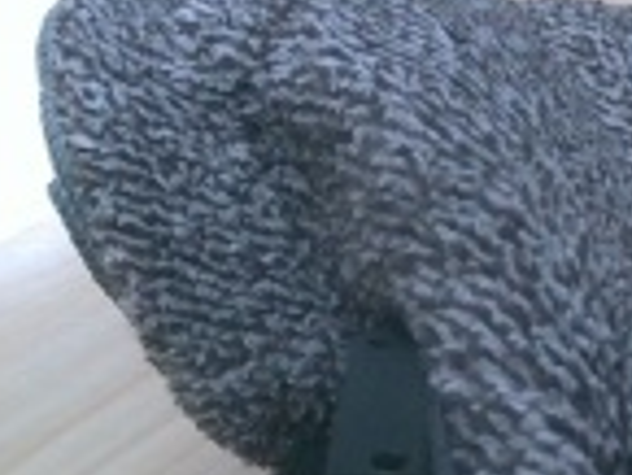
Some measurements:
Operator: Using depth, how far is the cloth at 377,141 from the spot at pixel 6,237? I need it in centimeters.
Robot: Approximately 19cm.
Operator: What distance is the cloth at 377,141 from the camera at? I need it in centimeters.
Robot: Approximately 9cm.
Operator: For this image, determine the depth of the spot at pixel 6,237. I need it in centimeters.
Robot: Approximately 27cm.
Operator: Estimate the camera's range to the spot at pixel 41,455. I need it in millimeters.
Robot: Approximately 219mm.
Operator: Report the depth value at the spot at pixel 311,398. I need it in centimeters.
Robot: Approximately 10cm.
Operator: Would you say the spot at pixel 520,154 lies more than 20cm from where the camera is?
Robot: No.
